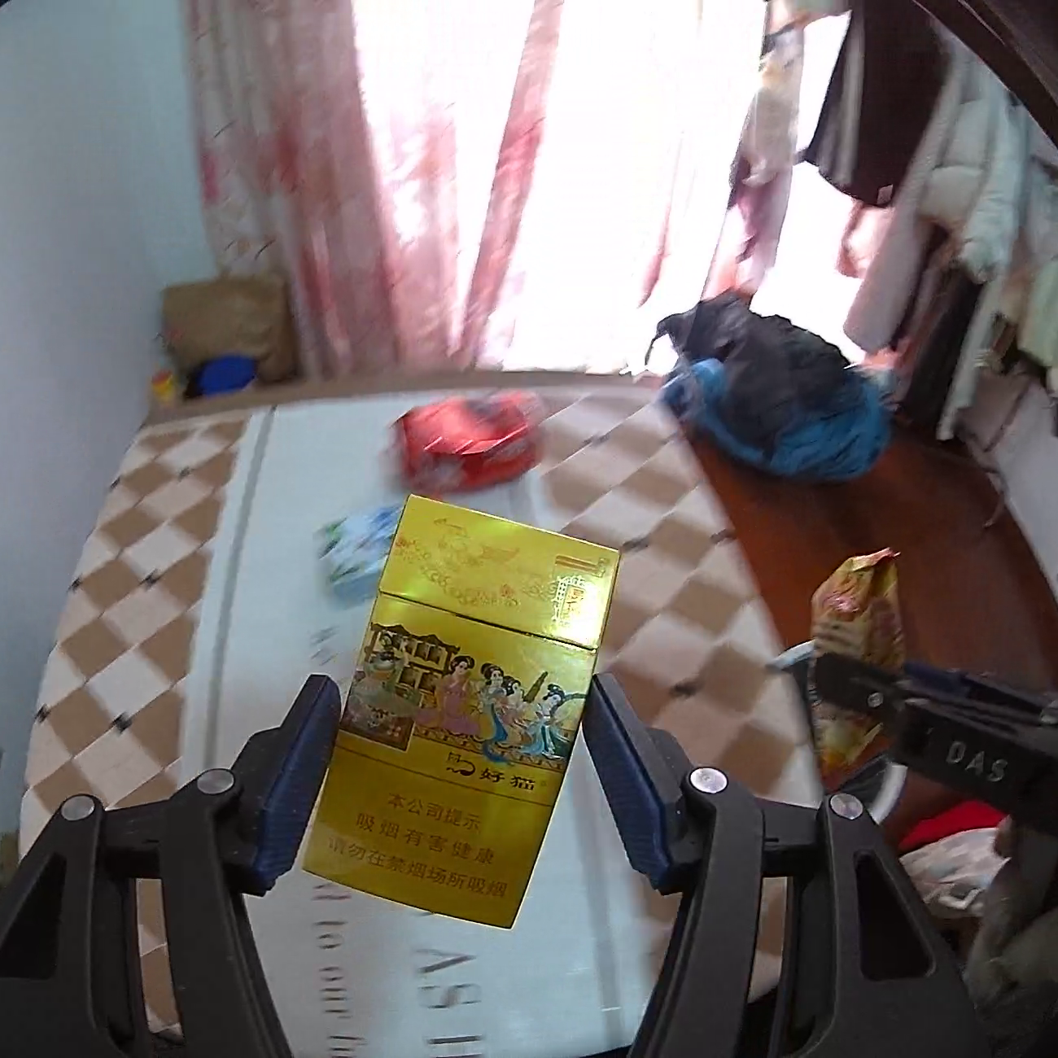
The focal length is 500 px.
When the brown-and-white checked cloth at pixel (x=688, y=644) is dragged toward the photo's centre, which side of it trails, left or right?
right
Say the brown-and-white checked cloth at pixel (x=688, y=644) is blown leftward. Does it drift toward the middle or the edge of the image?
the middle
